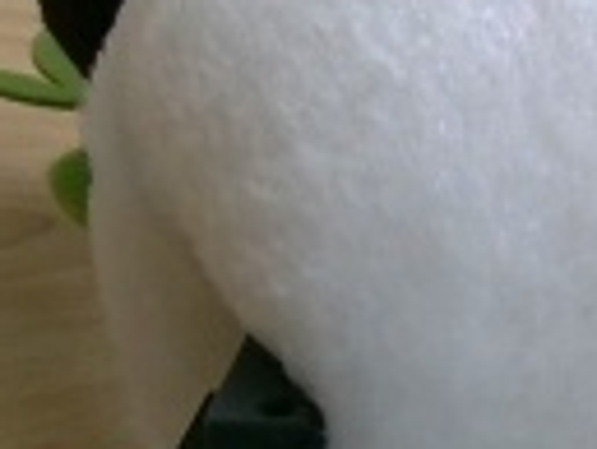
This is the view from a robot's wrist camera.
What distance separates the point at (478, 16) from the camera? (in millimetres)
81
Would you say the plush toy at (516, 159) sits under 50 mm away from the camera? Return a boolean.
false
Is the camera closer to the point at (76, 266) than to the point at (465, 349)? Return a boolean.
false
How much deeper does the point at (30, 178) sit in the image than the point at (349, 67)? (in millimetres)
190
Can you measure the point at (349, 67) to the plush toy at (516, 159)? (in millimetres)
15
What is the direct line distance between the point at (437, 201) and the point at (562, 34)? (in millimetres)
17
